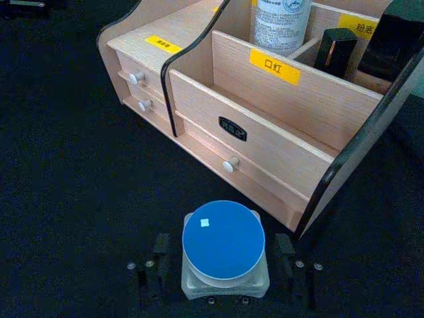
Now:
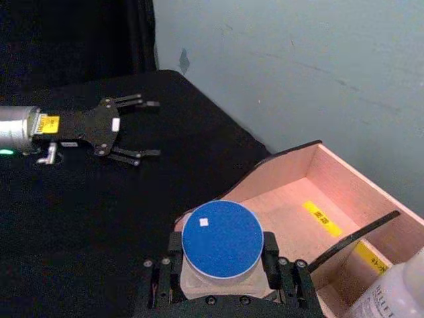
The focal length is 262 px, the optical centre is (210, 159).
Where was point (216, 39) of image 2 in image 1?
out of view
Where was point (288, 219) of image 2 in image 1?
[201, 20]
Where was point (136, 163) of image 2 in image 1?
[42, 4]
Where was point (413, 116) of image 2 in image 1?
out of view
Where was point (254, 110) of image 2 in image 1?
out of view
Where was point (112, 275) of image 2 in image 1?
[59, 127]
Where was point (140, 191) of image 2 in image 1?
[68, 69]
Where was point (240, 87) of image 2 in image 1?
out of view
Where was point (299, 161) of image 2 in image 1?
out of view
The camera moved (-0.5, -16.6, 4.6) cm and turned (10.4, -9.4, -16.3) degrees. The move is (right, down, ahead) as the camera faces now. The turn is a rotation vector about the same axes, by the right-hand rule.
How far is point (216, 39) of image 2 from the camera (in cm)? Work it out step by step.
Match in image 1: out of view, so can't triangulate
Depth ≈ 57.3 cm
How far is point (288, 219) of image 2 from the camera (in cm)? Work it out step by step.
Match in image 1: (201, 20)
Lens distortion: small
Without the rotation = (201, 20) rotated by (-10.4, 9.4, 16.3) degrees = (274, 82)
Parallax in y = 82 − 219 = -137 px
Pixels from centre = 82 − 159 = -77 px
Depth = (focal length × move down − pixels from centre × move ahead) ÷ parallax = (262 × (-16.6) − (-77) × 4.6) ÷ (-137) = (-4349.2 − (-354.2)) ÷ (-137) = -3995 ÷ (-137) = 29.2 cm
